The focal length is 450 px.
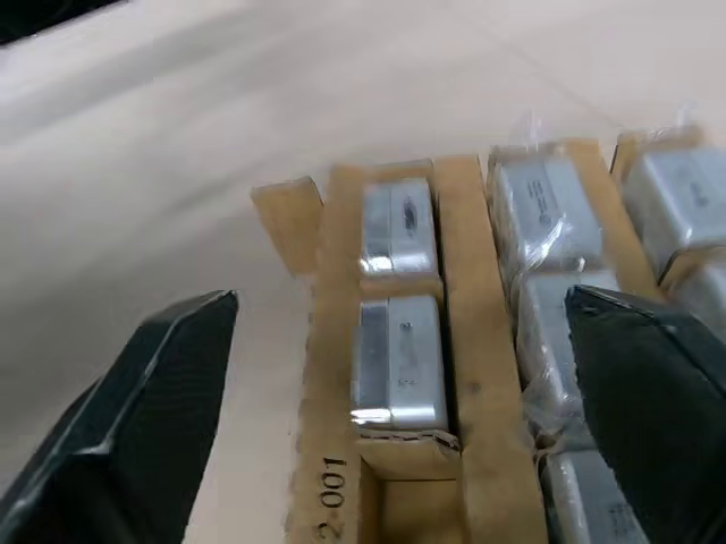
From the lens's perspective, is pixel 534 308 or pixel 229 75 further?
pixel 229 75

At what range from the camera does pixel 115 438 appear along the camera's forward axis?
0.181 feet

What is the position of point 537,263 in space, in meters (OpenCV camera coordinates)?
(0.051, -0.002, 0.128)

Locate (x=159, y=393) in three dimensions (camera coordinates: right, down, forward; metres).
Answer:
(-0.028, 0.017, 0.063)

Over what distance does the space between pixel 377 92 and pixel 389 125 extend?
3.7 cm

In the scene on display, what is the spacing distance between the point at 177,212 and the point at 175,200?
0.037 ft

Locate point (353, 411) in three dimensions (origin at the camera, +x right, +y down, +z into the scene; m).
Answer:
(-0.001, 0.036, 0.115)

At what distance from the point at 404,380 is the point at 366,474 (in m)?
0.026

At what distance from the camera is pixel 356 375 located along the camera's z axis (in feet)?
0.401

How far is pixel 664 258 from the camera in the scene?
13.0cm

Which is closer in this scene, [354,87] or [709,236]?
[709,236]

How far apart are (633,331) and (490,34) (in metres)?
0.279

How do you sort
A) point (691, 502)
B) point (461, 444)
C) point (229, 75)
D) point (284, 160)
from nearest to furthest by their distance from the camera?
point (691, 502)
point (461, 444)
point (284, 160)
point (229, 75)

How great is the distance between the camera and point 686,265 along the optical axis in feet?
0.408

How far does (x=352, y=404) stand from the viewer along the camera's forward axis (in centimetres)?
11.7

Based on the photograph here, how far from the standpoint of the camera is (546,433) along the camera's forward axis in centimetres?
10.7

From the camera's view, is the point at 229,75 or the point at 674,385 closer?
the point at 674,385

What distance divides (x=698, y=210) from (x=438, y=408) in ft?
0.314

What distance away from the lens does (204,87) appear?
0.326 meters

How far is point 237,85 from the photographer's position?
1.040 feet

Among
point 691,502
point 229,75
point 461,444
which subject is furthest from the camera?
point 229,75

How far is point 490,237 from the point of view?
14.8 centimetres

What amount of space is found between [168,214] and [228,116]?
3.52 inches
